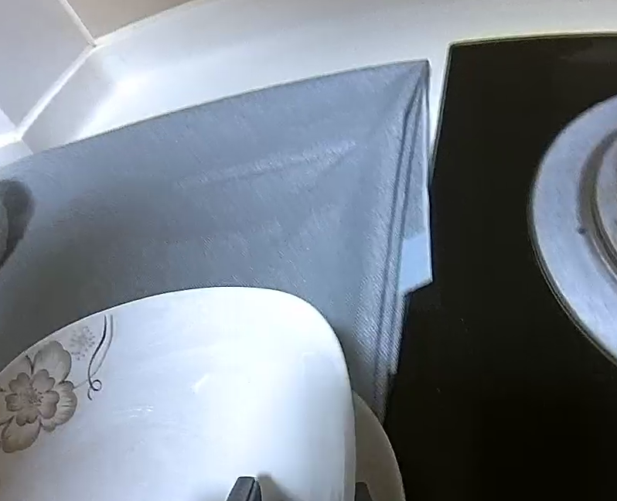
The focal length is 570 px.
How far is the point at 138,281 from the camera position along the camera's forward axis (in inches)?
12.76

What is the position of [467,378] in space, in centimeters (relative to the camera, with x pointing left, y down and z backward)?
(-6.0, 4.7, -20.6)

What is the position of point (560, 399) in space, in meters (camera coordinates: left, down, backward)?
(-0.090, 0.050, -0.186)

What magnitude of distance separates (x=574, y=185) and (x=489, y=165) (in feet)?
0.156

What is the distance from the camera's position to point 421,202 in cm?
27.2

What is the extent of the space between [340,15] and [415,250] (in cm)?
29.8

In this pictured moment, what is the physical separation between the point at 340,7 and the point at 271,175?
0.213 metres

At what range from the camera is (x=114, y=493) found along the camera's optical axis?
177 millimetres

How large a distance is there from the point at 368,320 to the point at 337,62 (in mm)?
258

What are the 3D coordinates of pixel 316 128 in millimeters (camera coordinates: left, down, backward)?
(-5, -77, -358)

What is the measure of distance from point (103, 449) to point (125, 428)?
0.012 metres

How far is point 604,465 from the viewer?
163 mm

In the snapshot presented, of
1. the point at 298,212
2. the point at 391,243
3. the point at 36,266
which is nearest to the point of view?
the point at 391,243

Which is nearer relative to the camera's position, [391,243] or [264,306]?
[264,306]

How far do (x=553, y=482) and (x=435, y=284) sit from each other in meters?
0.101

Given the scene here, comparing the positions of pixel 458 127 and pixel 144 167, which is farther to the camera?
pixel 144 167

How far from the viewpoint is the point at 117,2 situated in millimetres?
518

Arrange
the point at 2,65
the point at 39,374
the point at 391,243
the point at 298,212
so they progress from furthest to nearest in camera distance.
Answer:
the point at 2,65 > the point at 298,212 > the point at 391,243 > the point at 39,374

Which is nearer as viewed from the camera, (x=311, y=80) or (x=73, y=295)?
(x=73, y=295)

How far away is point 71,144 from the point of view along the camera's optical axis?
1.547ft

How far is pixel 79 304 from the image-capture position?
1.096 feet

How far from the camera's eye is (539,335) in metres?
0.207

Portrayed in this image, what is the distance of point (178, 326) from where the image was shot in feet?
0.660
